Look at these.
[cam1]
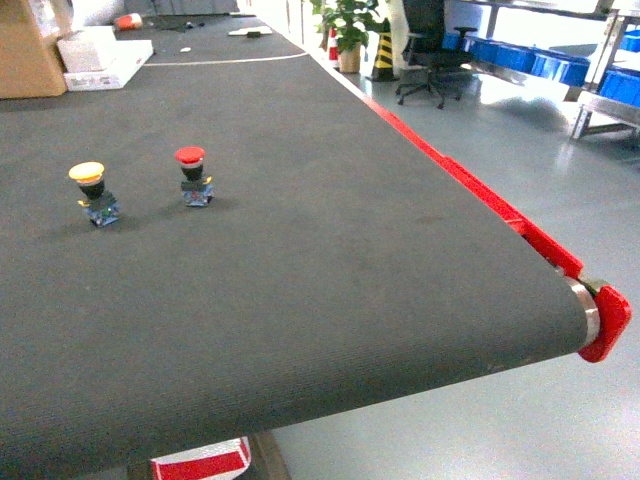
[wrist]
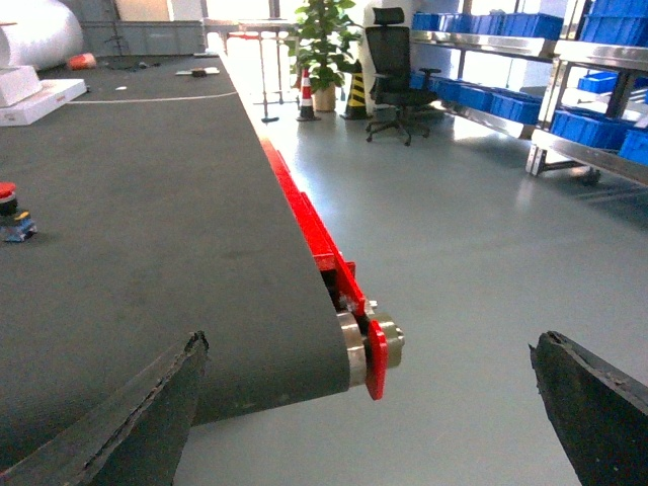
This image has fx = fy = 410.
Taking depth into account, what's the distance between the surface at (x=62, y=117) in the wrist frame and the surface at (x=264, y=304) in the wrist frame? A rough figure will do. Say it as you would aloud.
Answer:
Forty-five inches
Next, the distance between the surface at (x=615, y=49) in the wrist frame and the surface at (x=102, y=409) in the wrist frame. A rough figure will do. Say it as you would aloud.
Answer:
One hundred sixteen inches
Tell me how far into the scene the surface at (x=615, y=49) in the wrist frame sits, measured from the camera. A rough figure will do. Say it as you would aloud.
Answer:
Eighty-eight inches
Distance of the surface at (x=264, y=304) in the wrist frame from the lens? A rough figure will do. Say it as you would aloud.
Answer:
Eighteen inches
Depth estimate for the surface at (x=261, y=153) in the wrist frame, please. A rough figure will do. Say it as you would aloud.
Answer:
Thirty-seven inches
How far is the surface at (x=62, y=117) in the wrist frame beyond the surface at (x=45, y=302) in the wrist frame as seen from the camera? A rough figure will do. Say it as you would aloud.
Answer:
Thirty inches
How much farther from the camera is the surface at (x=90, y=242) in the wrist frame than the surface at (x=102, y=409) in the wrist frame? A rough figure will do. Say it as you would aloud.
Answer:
Twenty inches
